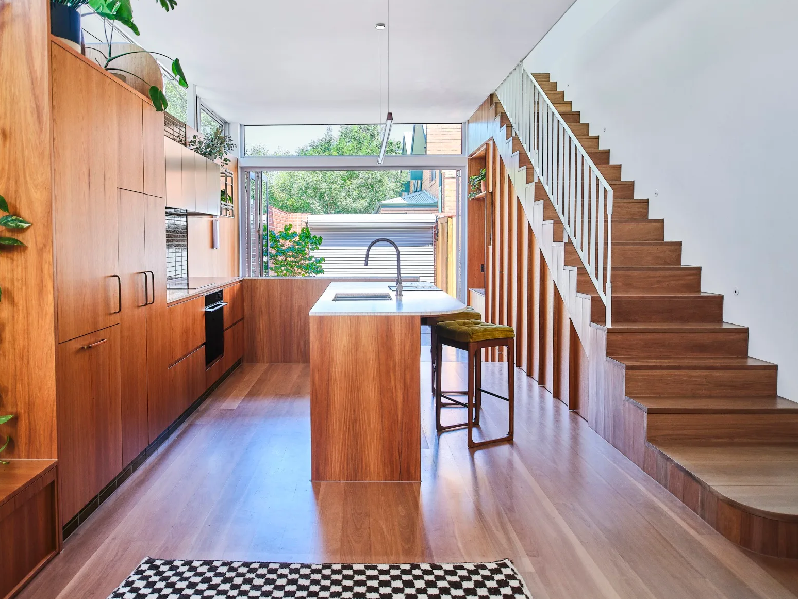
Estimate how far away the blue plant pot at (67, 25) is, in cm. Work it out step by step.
Endpoints: (52, 2), (80, 44)
Actual size ≈ 21.7 cm
Size in pixels = √((80 − 52)² + (44 − 2)²) = 50 px
Focal length ≈ 550 px
Depth = focal length × actual size / size in pixels = 550 × 21.7 / 50 = 238.7 cm
